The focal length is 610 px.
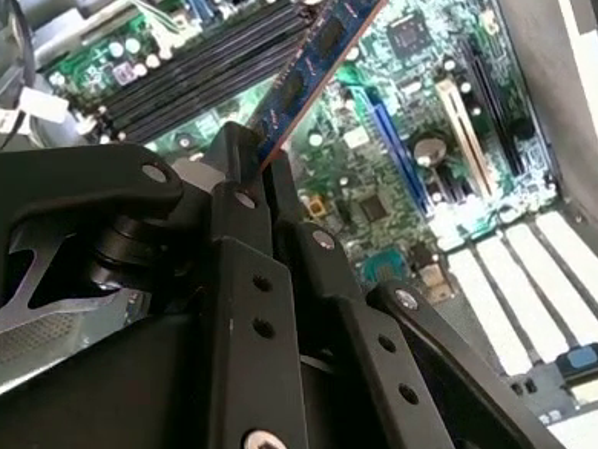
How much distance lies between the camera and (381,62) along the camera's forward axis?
13.96 inches

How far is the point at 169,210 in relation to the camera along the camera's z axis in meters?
0.109

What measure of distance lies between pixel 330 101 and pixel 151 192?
10.77 inches

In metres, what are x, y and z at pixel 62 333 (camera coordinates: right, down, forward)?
(-0.116, 0.054, 0.289)

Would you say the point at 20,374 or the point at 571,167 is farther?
the point at 571,167

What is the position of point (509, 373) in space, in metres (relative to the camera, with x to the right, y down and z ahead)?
(0.113, 0.080, 0.352)

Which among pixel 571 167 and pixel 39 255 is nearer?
pixel 39 255

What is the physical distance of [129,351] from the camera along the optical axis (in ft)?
0.250

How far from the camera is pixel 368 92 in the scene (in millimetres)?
365

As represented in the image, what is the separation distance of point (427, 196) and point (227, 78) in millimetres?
155

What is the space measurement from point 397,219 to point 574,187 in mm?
108

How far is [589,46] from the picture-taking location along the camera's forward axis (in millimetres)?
204

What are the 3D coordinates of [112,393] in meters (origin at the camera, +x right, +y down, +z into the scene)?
(-0.022, 0.020, 0.069)

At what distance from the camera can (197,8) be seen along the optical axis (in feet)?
0.997

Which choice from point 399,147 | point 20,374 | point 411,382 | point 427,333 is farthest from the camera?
point 399,147

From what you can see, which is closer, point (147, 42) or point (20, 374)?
point (20, 374)

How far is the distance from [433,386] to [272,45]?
10.42 inches

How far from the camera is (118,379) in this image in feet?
0.235

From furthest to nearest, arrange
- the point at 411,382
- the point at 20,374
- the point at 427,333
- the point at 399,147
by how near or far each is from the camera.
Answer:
1. the point at 399,147
2. the point at 20,374
3. the point at 427,333
4. the point at 411,382

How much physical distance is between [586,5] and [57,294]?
0.180m

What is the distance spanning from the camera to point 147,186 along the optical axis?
0.349 feet

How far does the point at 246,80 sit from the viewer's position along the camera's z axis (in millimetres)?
346

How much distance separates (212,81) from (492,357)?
224 millimetres
